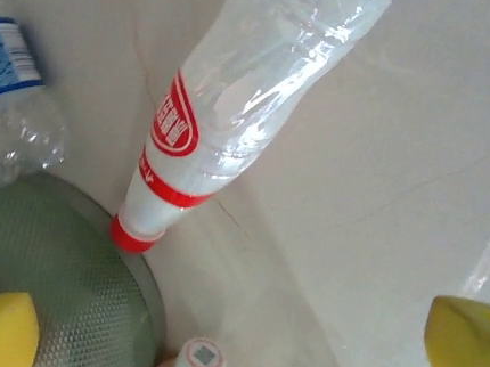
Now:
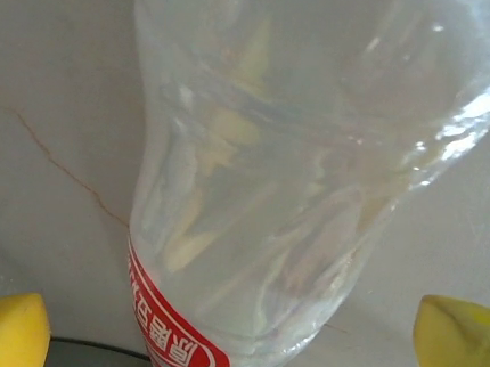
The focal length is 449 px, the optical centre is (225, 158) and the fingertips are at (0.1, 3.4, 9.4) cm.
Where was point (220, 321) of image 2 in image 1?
[206, 114]
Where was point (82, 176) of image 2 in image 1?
[148, 54]
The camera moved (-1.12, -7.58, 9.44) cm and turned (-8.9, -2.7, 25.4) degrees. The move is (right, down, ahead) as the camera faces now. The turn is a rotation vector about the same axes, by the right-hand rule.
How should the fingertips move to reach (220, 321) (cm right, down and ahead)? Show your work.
Same point in image 1: (206, 114)
Lens distortion: small
Corrected for the turn = (206, 114) rotated by (8.9, 2.7, -25.4) degrees = (193, 53)
Disparity in y = 53 - 321 = -268 px
Pixels from centre = 53 - 158 = -105 px
Depth = (focal length * move down - pixels from centre * move ahead) / disparity = (449 * (-7.58) - (-105) * 9.44) / (-268) = (-3403.42 - (-991.2)) / (-268) = -2412.22 / (-268) = 9.0 cm
Right of the camera = (x - centre x) * depth / focal length = (220 - 225) * 9.0 / 449 = -0.1 cm
Down from the camera = (y - centre y) * depth / focal length = (321 - 158) * 9.0 / 449 = 3.3 cm
From the fingertips = (right, down, depth) - fingertips = (-0.1, 3.3, 9.0) - (0.1, 3.4, 9.4) = (-0.2, -0.1, -0.4) cm
Would the fingertips close on that exact spot? yes
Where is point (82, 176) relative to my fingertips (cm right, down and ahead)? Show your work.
Same point in image 1: (148, 54)
Lens distortion: small
Corrected for the turn = (148, 54) rotated by (8.9, 2.7, -25.4) degrees = (112, 22)
Disparity in y = 22 - 176 = -154 px
Pixels from centre = 22 - 158 = -136 px
Depth = (focal length * move down - pixels from centre * move ahead) / disparity = (449 * (-7.58) - (-136) * 9.44) / (-154) = (-3403.42 - (-1283.84)) / (-154) = -2119.58 / (-154) = 13.8 cm
Right of the camera = (x - centre x) * depth / focal length = (82 - 225) * 13.8 / 449 = -4.4 cm
Down from the camera = (y - centre y) * depth / focal length = (176 - 158) * 13.8 / 449 = 0.6 cm
From the fingertips = (right, down, depth) - fingertips = (-4.4, 0.6, 13.8) - (0.1, 3.4, 9.4) = (-4.5, -2.8, 4.4) cm
Would the fingertips close on that exact spot? no
